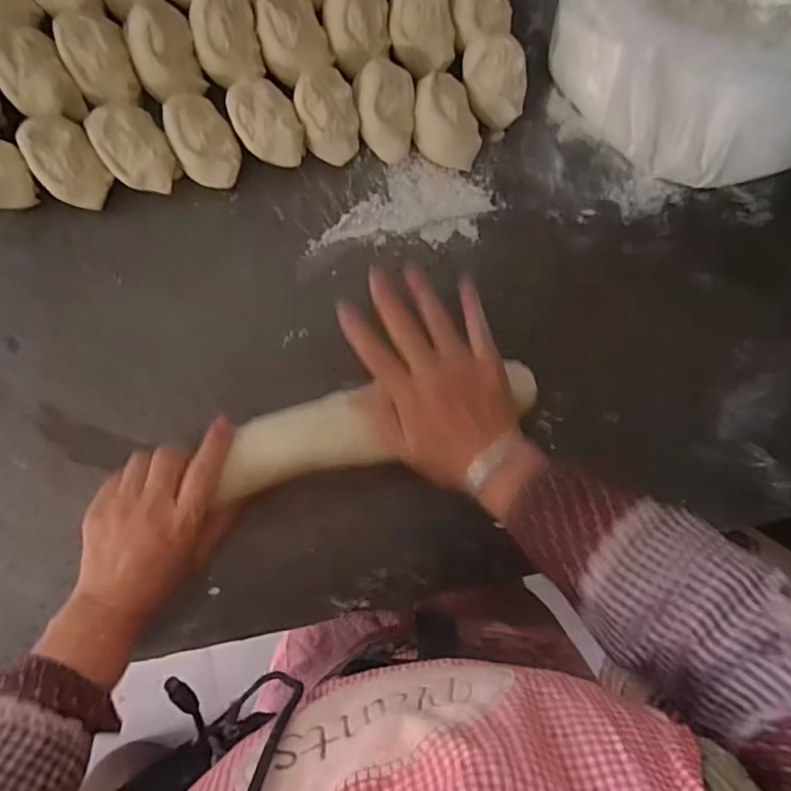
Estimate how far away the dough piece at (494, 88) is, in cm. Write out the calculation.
Edges: (495, 34), (495, 131)
Real span ~ 8.1 cm
Span in the image = 131 - 34 = 97 px
Focal length ~ 560 px
Depth = focal length * real span / span in the image = 560 * 8.1 / 97 = 46.8 cm
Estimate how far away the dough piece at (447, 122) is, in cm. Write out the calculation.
Edges: (447, 73), (447, 168)
Real span ~ 8.1 cm
Span in the image = 168 - 73 = 95 px
Depth = focal length * real span / span in the image = 560 * 8.1 / 95 = 47.7 cm
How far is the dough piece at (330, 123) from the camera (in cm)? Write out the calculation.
Edges: (316, 70), (341, 166)
Real span ~ 8.0 cm
Span in the image = sqrt((341 - 316)**2 + (166 - 70)**2) = 99 px
Depth = focal length * real span / span in the image = 560 * 8.0 / 99 = 45.3 cm
